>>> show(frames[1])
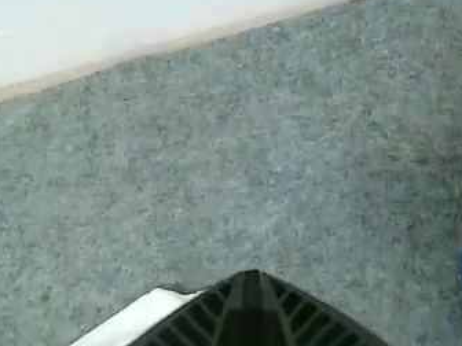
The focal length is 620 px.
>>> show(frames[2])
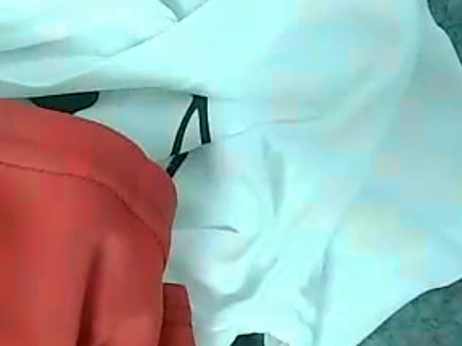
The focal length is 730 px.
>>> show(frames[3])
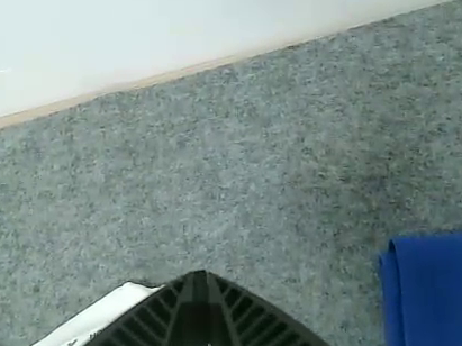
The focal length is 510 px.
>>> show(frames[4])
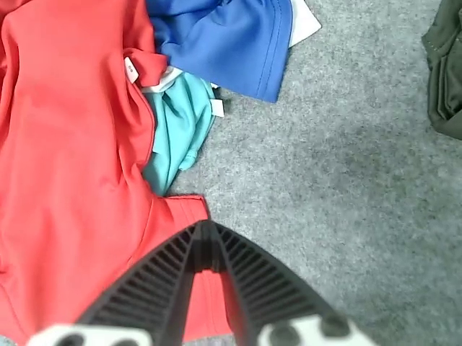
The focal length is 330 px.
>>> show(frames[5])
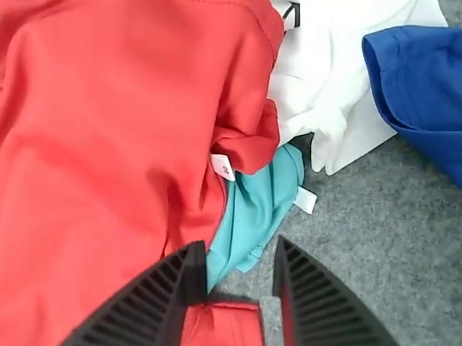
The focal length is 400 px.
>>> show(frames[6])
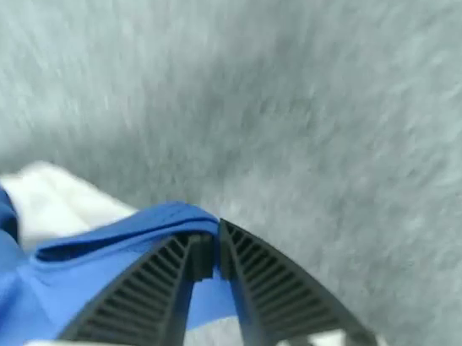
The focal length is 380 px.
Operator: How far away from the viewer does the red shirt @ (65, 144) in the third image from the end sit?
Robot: The distance from the camera to the red shirt @ (65, 144) in the third image from the end is 255 mm.
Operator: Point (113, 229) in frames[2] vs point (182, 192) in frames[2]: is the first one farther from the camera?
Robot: No.
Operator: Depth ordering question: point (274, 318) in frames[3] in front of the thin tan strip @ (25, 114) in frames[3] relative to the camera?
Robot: Yes.
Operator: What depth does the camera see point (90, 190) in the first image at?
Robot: Judging by eye, point (90, 190) in the first image is 345 mm from the camera.
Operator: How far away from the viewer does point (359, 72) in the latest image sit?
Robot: Point (359, 72) in the latest image appears at a camera distance of 240 mm.
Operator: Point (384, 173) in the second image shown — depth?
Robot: The distance from the camera to point (384, 173) in the second image shown is 240 mm.
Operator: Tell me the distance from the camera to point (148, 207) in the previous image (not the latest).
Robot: The camera's distance to point (148, 207) in the previous image (not the latest) comes out to 192 mm.
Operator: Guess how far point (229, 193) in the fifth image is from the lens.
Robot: Point (229, 193) in the fifth image lies at roughly 220 mm from the camera.
